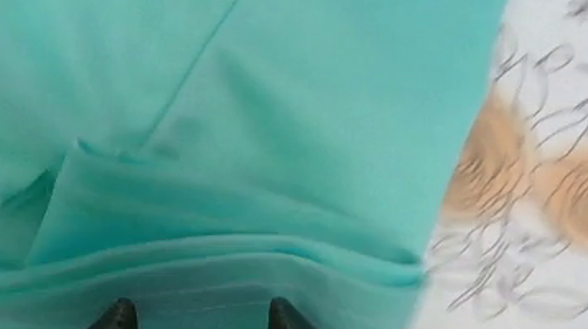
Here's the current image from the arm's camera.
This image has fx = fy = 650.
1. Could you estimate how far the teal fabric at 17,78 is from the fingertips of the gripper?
Approx. 7.9 cm
